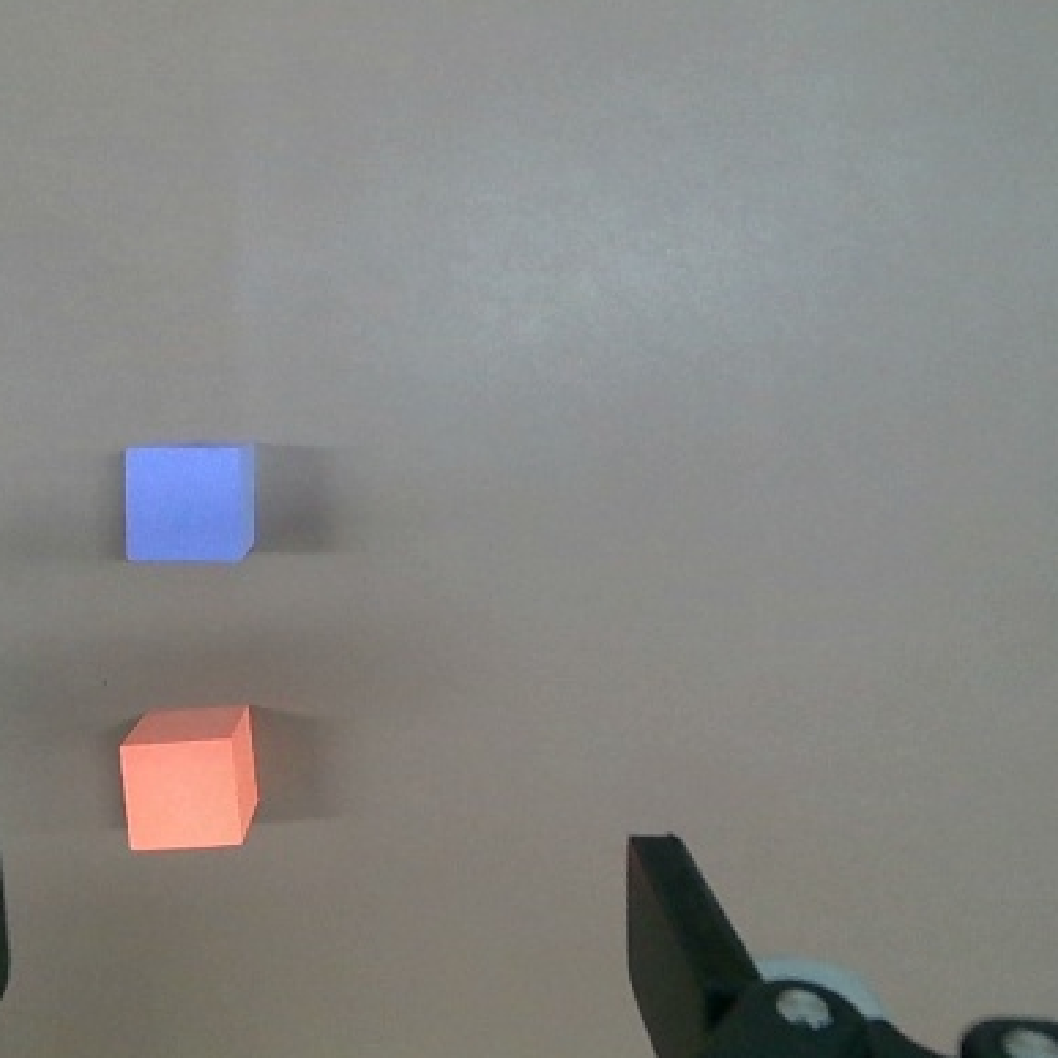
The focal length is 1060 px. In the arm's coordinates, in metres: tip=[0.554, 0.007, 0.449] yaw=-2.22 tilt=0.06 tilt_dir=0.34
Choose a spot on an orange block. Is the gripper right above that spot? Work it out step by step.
Orange block: at (190, 769)
Where the gripper would land: (397, 508)
Gap right in the image ≈ -0.111 m
Gap up in the image ≈ -0.135 m
Image right, in the arm's axes = (cos(yaw), sin(yaw)) = (cos(-2.22), sin(-2.22)) = (-0.605, -0.797)
Image up, in the arm's axes = (-sin(yaw), cos(yaw)) = (0.797, -0.605)
Move = gap right × image right + gap up × image up = -0.111 × (-0.605, -0.797) + (-0.135) × (0.797, -0.605) = (-0.040, 0.170) m
Goal = tip + move = (0.554, 0.007) + (-0.040, 0.170) = (0.514, 0.177) m
Distance to move = √((-0.040)² + 0.170²) = 0.175 m
Lined up (within 0.02 m)? 0.175 ≥ 0.02, so no
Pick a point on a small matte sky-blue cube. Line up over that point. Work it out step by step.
Small matte sky-blue cube: at (190, 493)
Where the gripper would land: (397, 508)
Gap right in the image ≈ -0.105 m
Gap up in the image ≈ 0.017 m
Image right, in the arm's axes = (cos(yaw), sin(yaw)) = (cos(-2.22), sin(-2.22)) = (-0.605, -0.797)
Image up, in the arm's axes = (-sin(yaw), cos(yaw)) = (0.797, -0.605)
Move = gap right × image right + gap up × image up = -0.105 × (-0.605, -0.797) + 0.017 × (0.797, -0.605) = (0.077, 0.073) m
Goal = tip + move = (0.554, 0.007) + (0.077, 0.073) = (0.631, 0.080) m
Distance to move = √(0.077² + 0.073²) = 0.106 m
Lined up already (within 0.02 m)? 0.106 ≥ 0.02, so no
